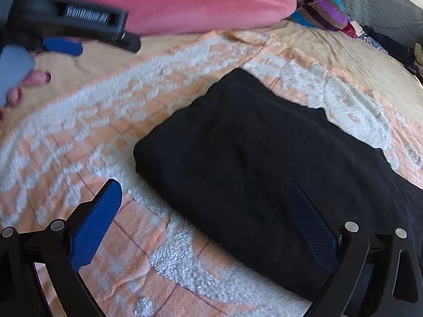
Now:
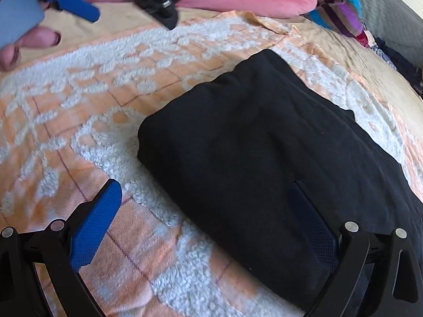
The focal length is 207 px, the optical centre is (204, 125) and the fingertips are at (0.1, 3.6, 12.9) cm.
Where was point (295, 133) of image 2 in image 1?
[256, 139]
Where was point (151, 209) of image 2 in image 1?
[148, 206]
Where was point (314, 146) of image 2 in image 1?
[273, 146]
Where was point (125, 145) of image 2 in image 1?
[126, 162]
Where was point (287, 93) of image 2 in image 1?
[253, 106]
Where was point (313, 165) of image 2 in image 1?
[271, 162]
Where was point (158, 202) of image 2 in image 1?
[153, 201]
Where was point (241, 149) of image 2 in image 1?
[208, 157]
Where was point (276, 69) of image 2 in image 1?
[244, 85]
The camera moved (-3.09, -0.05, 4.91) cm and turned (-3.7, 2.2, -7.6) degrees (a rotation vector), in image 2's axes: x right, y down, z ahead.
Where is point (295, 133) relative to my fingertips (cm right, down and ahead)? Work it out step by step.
In image 1: (256, 139)
Lens distortion: too large to triangulate
Depth by eye ≈ 15.3 cm
Right of the camera ≈ 7.2 cm
Down from the camera ≈ 0.6 cm
Offset = (right, down, depth) - fingertips = (7.2, 0.6, 15.3) - (0.1, 3.6, 12.9) = (7.1, -3.0, 2.4) cm
Would closing now pinch that exact spot? no
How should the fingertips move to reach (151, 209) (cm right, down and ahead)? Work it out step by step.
In image 1: (148, 206)
Lens distortion: small
With the camera's turn undone = (148, 206) rotated by (3.7, -2.2, 7.6) degrees = (131, 183)
Disparity in y = 183 - 209 = -26 px
Pixels from centre = 183 - 125 = 58 px
Depth = (focal length × move down - pixels from centre × move ahead) / disparity = (207 × (-0.05) - 58 × 4.91) / (-26) = (-10.35 - 284.78) / (-26) = -295.13 / (-26) = 11.4 cm
Right of the camera ≈ -3.1 cm
Down from the camera ≈ 5.0 cm
Offset = (right, down, depth) - fingertips = (-3.1, 5.0, 11.4) - (0.1, 3.6, 12.9) = (-3.2, 1.4, -1.5) cm
Would closing now pinch that exact spot? maybe
